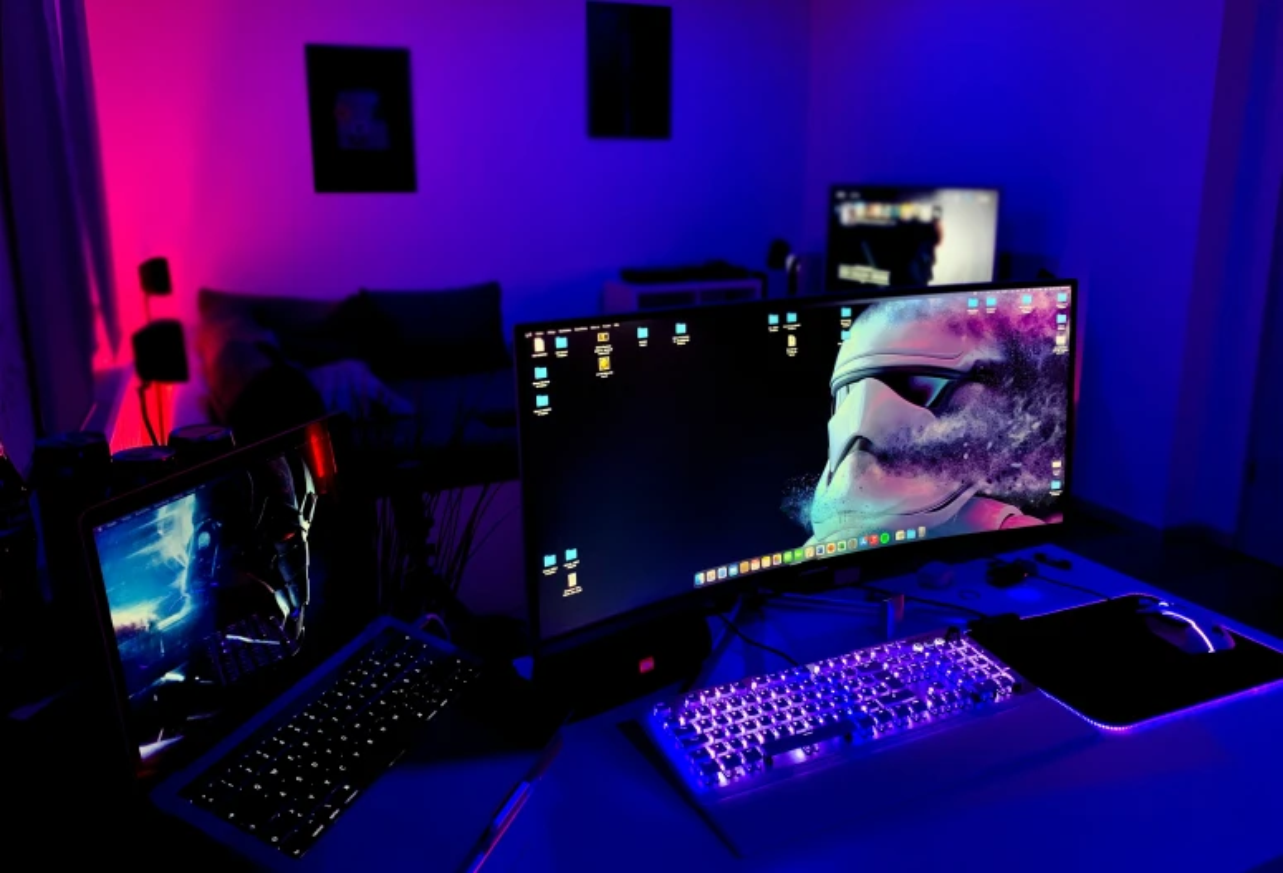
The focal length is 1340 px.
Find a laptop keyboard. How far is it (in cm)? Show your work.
Location: (333, 742)
Edges: (230, 822), (452, 656)
Span in pixels = sqrt((452 - 230)^2 + (822 - 656)^2) = 277 px
Actual span: about 25.4 cm
Depth = focal length * actual span / span in pixels = 1340 * 25.4 / 277 = 122.9 cm
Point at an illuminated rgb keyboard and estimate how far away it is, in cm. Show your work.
Location: (826, 711)
Edges: (664, 751), (1009, 668)
Span in pixels = sqrt((1009 - 664)^2 + (751 - 668)^2) = 355 px
Actual span: about 34.9 cm
Depth = focal length * actual span / span in pixels = 1340 * 34.9 / 355 = 131.7 cm
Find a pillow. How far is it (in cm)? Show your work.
Location: (297, 322)
Edges: (197, 300), (361, 337)
Span in pixels = sqrt((361 - 197)^2 + (337 - 300)^2) = 168 px
Actual span: about 53.7 cm
Depth = focal length * actual span / span in pixels = 1340 * 53.7 / 168 = 428.3 cm
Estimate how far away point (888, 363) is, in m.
1.482
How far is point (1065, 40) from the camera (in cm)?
373.5
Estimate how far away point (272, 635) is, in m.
1.301
